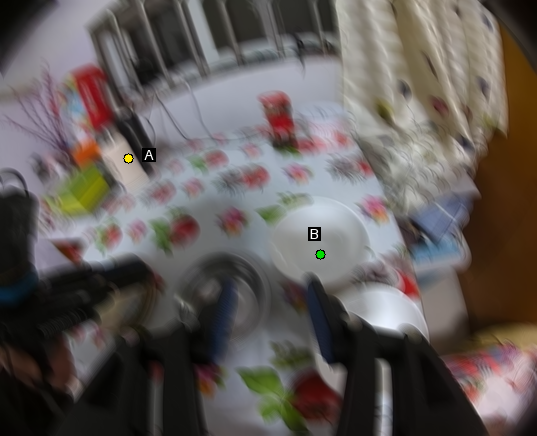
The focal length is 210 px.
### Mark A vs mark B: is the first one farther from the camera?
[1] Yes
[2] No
1

